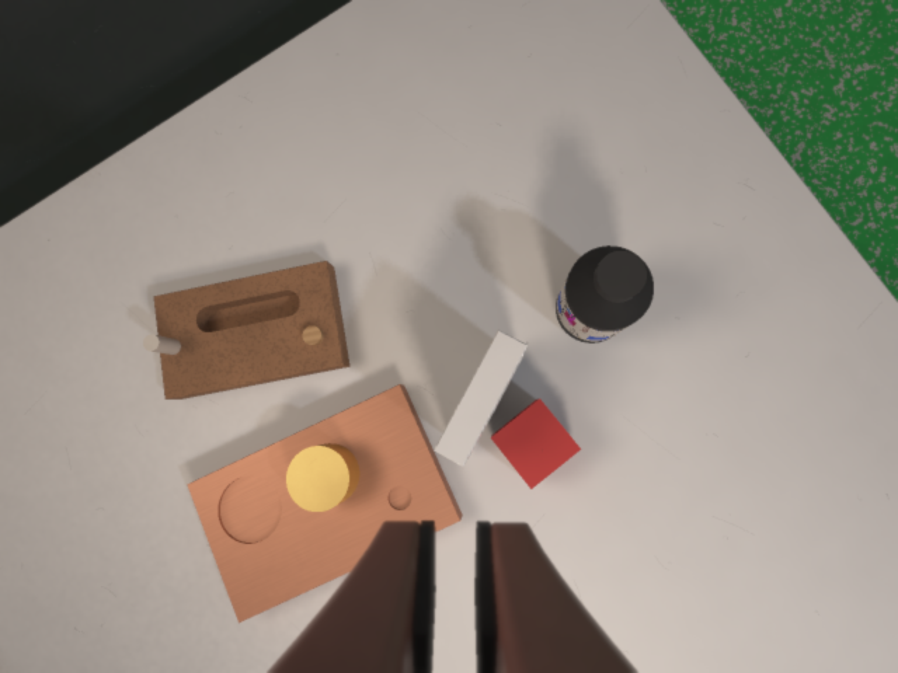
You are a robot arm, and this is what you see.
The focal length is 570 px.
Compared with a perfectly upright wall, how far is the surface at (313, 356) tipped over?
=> ~90°
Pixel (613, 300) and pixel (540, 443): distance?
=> ~120 millimetres
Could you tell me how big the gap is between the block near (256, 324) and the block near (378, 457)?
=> ~33 millimetres
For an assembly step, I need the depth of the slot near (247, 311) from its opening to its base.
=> ~19 millimetres
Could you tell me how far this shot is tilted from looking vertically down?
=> ~9°
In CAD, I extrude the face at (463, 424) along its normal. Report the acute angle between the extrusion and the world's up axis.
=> ~0°
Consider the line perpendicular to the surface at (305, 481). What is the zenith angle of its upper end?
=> ~0°
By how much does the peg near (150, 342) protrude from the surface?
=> ~30 millimetres
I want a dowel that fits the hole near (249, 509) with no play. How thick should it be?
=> ~52 millimetres
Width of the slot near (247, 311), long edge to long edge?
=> ~22 millimetres
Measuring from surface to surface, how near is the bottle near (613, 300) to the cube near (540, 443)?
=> ~58 millimetres
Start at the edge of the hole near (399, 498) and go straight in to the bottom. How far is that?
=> ~4 millimetres
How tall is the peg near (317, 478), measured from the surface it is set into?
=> ~31 millimetres
